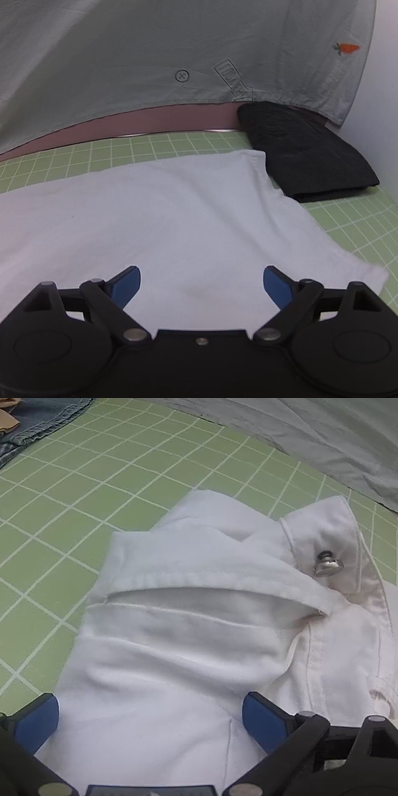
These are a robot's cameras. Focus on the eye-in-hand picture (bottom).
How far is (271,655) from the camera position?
14.4 cm

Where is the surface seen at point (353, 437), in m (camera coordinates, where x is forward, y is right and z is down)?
(0.366, 0.218, -0.217)

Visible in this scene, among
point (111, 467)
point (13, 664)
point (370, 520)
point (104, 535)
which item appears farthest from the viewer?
point (370, 520)

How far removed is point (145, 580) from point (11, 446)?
0.32 m

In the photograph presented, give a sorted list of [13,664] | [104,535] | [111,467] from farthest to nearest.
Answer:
[111,467]
[104,535]
[13,664]

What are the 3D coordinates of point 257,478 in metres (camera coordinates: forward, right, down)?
(0.354, 0.071, -0.137)

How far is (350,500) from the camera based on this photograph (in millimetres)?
376

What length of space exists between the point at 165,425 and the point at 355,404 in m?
0.27

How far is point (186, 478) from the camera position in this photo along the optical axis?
0.33 m

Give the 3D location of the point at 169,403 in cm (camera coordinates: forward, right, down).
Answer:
(44.2, -3.5, -30.6)

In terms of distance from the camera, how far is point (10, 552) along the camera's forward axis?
0.23 metres

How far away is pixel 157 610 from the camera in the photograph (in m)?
0.15

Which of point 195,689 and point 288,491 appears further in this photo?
point 288,491

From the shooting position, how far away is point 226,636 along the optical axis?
144 millimetres

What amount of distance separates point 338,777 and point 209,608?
0.315 ft

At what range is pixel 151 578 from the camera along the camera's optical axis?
148 mm

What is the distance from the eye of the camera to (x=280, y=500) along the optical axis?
33.6 cm

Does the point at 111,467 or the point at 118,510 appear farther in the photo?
the point at 111,467

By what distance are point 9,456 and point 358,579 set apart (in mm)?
371

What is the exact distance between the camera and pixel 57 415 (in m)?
0.38

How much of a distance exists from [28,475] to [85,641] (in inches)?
9.64

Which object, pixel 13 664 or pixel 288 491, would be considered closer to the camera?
pixel 13 664

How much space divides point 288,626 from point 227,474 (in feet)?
0.81
